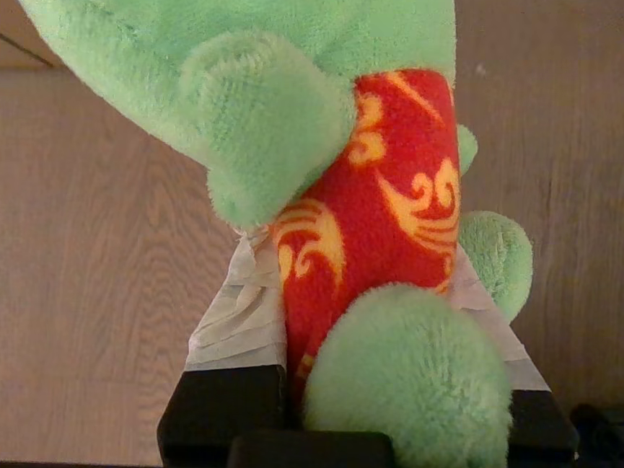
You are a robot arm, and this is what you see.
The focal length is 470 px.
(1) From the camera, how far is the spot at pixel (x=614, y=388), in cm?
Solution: That's 64.9 cm.
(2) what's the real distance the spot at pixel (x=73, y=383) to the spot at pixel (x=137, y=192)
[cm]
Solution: About 29.3 cm.
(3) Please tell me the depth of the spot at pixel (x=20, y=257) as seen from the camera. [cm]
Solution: The depth is 66.3 cm.
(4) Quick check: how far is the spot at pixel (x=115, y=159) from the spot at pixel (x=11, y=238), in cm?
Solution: It comes to 19.1 cm.
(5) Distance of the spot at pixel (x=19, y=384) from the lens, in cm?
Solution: The spot at pixel (x=19, y=384) sits about 66.9 cm away.
